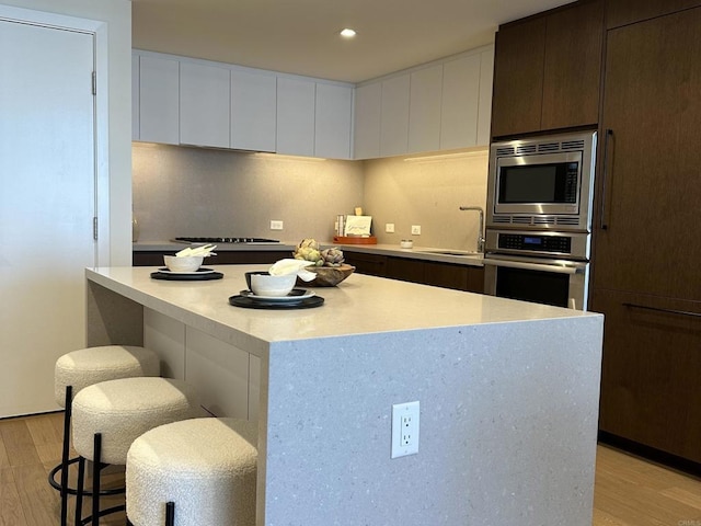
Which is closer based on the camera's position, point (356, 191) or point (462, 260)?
point (462, 260)

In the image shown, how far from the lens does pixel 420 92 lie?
4.77 m

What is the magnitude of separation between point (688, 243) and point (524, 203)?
3.30ft

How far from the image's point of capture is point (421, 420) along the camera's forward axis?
137 cm

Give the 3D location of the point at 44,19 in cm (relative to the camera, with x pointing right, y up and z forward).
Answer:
(-162, 129, 335)

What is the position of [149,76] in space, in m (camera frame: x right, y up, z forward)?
(-1.47, 1.37, 4.63)

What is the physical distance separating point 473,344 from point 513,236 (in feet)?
7.89

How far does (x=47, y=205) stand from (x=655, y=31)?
3200 millimetres

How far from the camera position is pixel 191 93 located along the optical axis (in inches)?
189

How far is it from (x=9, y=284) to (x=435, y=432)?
284cm

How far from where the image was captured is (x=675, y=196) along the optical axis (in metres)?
2.88

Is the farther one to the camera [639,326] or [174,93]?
[174,93]

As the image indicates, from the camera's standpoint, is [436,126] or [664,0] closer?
[664,0]

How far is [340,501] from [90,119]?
2941 millimetres

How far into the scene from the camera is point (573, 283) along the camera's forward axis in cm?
334

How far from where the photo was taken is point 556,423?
5.36 feet

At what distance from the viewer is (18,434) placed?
320 cm

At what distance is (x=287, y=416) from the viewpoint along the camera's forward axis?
3.91 feet

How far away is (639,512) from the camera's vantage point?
2.52 metres

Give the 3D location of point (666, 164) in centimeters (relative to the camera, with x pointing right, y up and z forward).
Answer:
(146, 45, 291)

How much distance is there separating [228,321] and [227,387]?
78 centimetres

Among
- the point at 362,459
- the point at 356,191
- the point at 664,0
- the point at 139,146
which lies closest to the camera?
the point at 362,459

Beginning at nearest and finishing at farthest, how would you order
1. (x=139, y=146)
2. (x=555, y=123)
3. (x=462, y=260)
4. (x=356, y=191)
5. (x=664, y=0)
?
(x=664, y=0)
(x=555, y=123)
(x=462, y=260)
(x=139, y=146)
(x=356, y=191)
